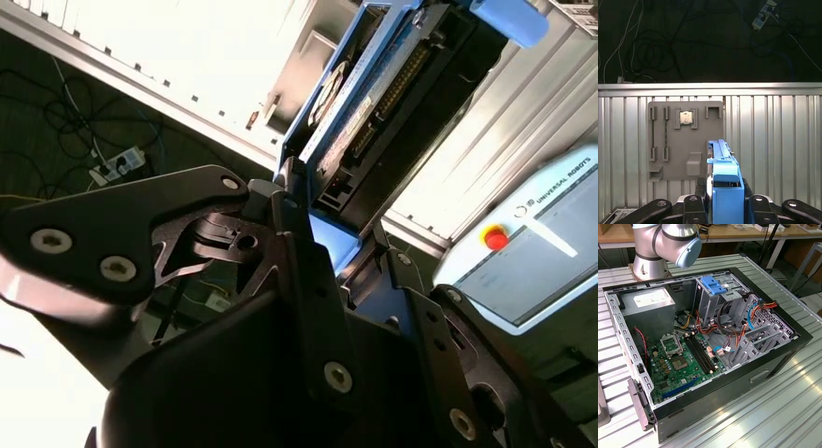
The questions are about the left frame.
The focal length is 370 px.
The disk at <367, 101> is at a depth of 130 mm.
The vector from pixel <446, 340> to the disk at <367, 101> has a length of 83 mm.
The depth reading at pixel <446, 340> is 93 mm.
